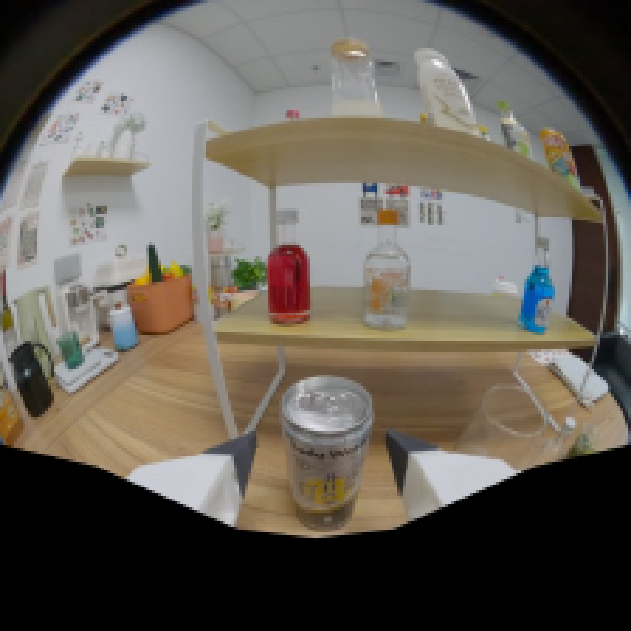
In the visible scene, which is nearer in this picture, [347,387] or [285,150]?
[347,387]

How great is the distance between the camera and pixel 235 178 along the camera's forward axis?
160.2 cm

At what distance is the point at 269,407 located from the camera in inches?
13.51

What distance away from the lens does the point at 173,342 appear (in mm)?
557

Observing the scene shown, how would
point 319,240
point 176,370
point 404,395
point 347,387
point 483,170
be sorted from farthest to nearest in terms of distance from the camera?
point 319,240 > point 176,370 > point 404,395 > point 483,170 > point 347,387

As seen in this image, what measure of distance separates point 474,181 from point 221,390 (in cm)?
36.8

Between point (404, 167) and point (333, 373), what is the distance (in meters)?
0.345

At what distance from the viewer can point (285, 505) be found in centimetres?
18.5

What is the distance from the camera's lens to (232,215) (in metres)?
1.648

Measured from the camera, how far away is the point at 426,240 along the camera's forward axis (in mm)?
1786

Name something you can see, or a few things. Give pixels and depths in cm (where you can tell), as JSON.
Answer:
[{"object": "clear jar", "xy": [353, 80]}, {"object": "white bottle", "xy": [446, 88]}, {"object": "wooden tabletop", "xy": [156, 409], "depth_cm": 30.8}]

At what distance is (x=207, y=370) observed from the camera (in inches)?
17.19

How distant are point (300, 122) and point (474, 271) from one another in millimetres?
2166

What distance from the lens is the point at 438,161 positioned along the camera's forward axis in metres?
0.181

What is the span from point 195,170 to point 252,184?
2051 mm

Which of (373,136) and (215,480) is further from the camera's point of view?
(373,136)

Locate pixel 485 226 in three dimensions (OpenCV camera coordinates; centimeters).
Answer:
(147.3, -78.4, 164.1)

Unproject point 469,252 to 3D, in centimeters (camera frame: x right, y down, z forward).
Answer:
(130.0, -55.3, 174.2)
